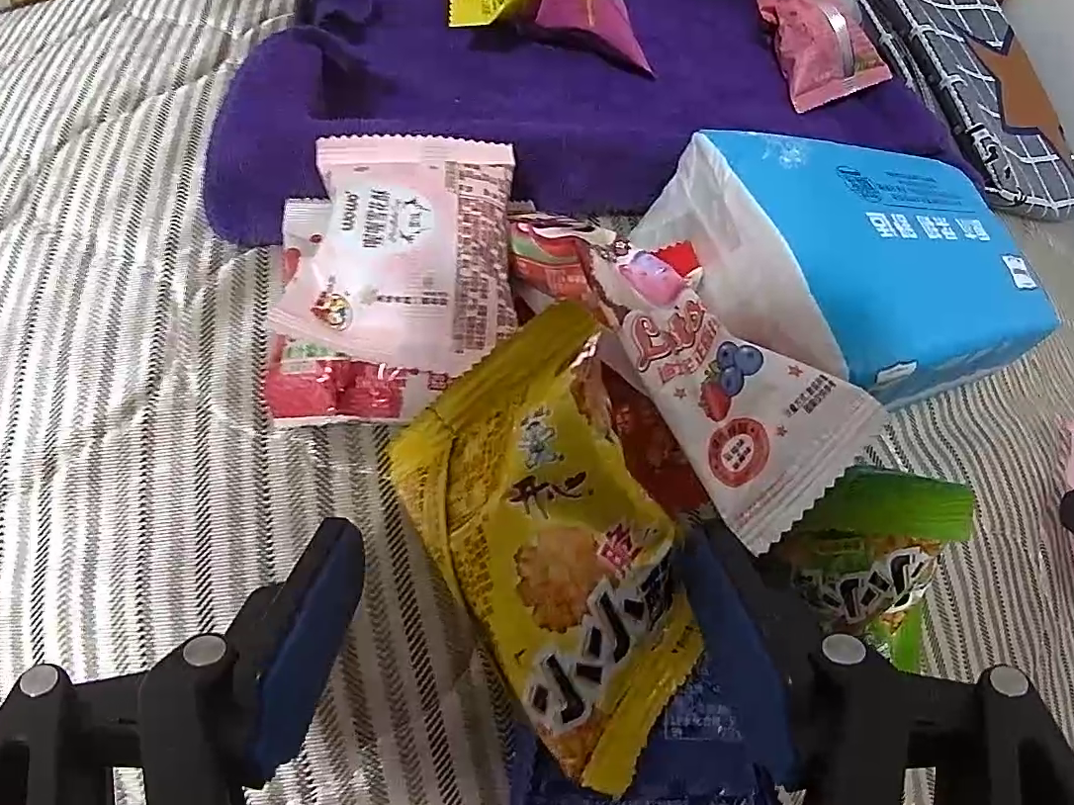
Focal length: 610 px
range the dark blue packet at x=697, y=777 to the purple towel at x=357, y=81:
0.24 metres
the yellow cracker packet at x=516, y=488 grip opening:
0.04 metres
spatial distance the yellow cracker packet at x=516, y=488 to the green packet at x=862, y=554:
0.08 metres
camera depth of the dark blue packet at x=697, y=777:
0.10 metres
